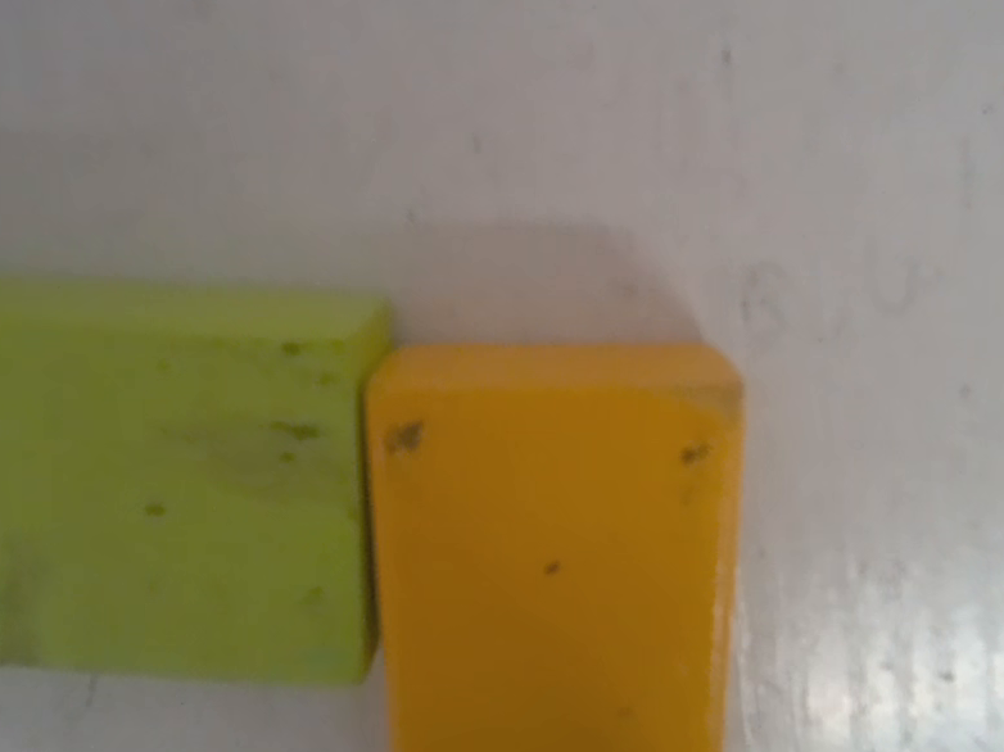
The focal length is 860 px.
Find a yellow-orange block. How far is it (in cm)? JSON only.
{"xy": [556, 462], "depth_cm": 6.5}
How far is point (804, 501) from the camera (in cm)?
8.1
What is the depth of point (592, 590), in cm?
6.7
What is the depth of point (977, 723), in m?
0.09
